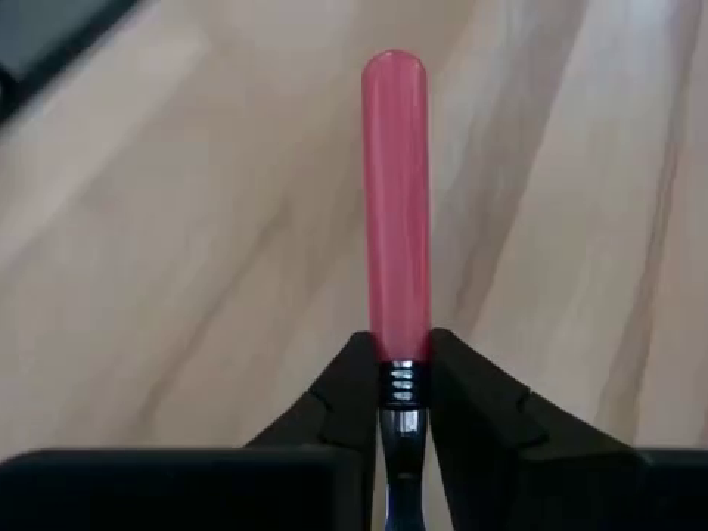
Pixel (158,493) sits 3.5 cm from the camera.
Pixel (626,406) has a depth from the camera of 12.6 cm.
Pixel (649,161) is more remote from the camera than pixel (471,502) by 9.6 cm.
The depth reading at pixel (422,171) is 11.7 cm.
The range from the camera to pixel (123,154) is 16.7 cm.
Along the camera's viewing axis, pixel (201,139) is 17.1 cm out.
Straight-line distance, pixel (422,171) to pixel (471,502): 7.5 cm.
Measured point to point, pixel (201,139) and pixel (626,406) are 15.8 cm apart.
